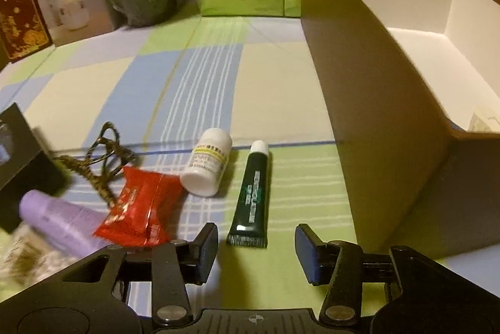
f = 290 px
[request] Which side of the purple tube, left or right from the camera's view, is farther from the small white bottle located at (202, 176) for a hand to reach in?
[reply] Left
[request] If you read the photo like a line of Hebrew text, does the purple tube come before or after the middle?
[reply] After
